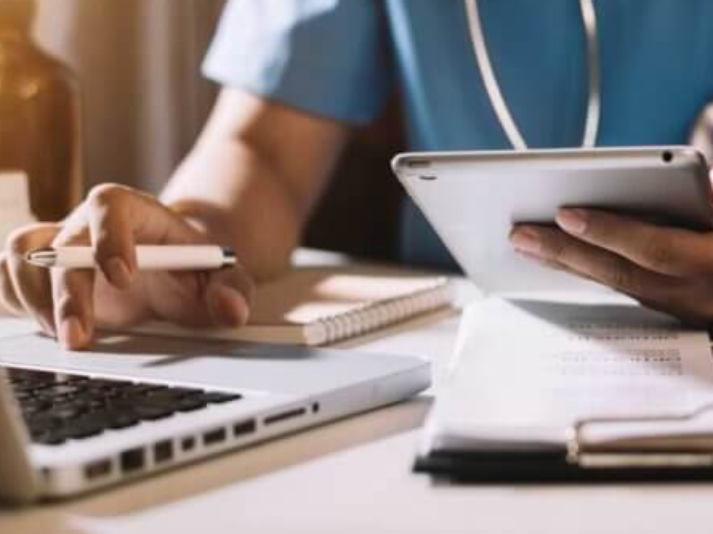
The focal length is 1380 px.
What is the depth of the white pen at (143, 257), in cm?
75.5
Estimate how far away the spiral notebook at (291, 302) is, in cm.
85.4
